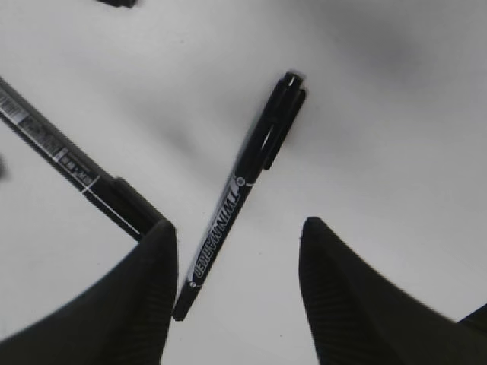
depth from camera for the black marker near 243,191
about 16 cm

